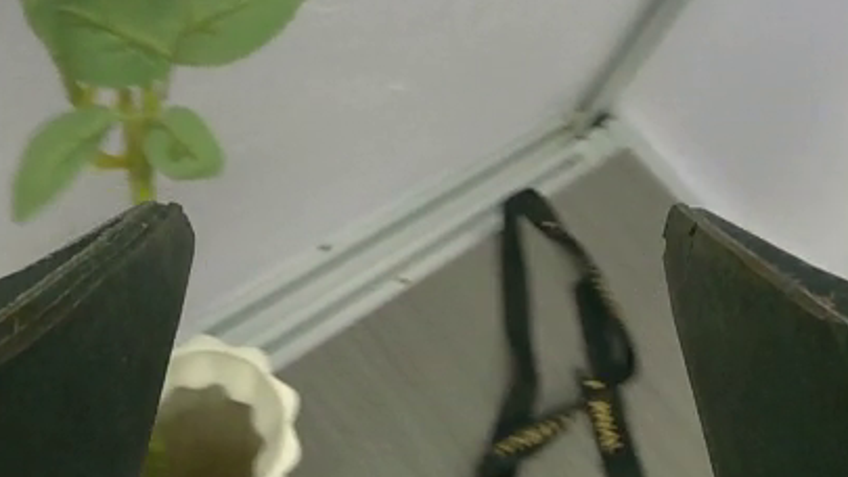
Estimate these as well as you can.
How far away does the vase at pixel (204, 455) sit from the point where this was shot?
32.3 cm
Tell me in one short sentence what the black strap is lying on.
The black strap is lying on the grey surface.
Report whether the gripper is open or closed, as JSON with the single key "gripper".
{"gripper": "open"}
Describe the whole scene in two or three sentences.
Two dark gripper fingers frame a view of a grey surface bordered by pale walls with a whitish trim along the edge. A black strap with yellowish lettering lies on the grey surface, and a white container with a scalloped rim is at the lower left. Green leaves on a stem hang into view at the upper left.
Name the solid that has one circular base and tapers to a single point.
A cone
